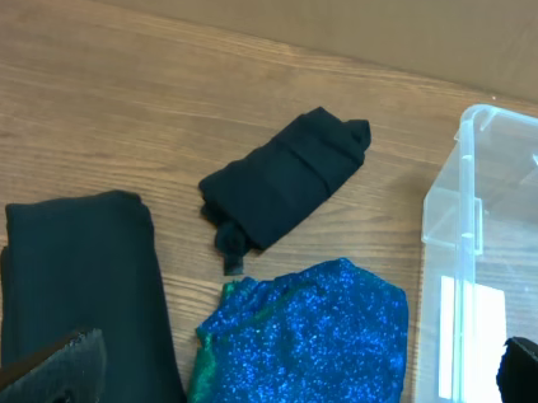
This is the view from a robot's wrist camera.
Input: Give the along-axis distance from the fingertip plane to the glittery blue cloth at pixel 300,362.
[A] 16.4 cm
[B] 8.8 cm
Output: A
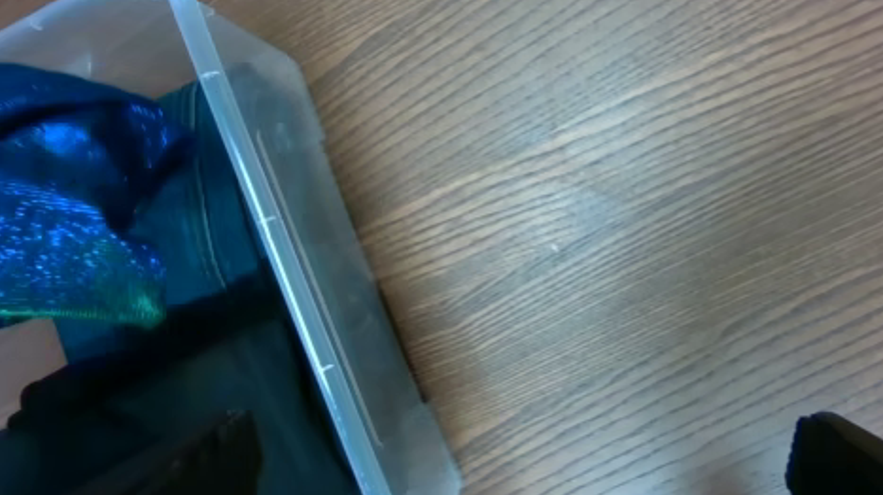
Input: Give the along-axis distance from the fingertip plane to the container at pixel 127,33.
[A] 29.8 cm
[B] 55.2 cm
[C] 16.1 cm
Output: A
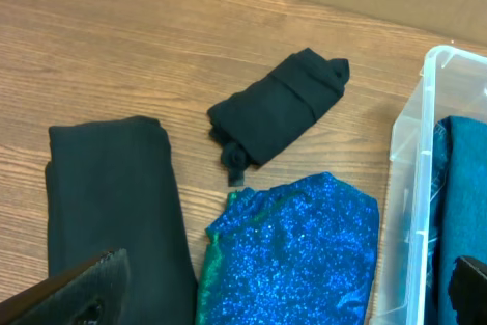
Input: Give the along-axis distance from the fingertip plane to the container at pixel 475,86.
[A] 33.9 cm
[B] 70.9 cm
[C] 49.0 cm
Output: A
